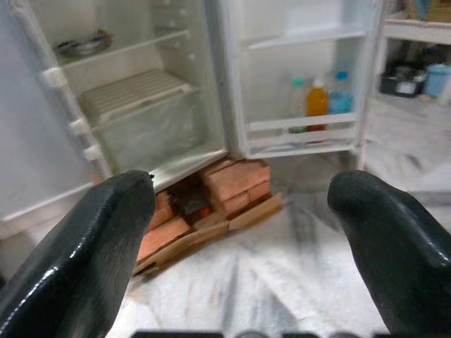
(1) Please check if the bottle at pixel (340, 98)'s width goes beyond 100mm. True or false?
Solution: False.
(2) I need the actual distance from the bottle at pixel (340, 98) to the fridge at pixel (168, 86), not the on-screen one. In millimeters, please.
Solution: About 528mm.
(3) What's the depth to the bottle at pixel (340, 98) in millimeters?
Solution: About 838mm.
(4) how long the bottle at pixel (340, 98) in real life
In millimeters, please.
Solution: About 116mm.
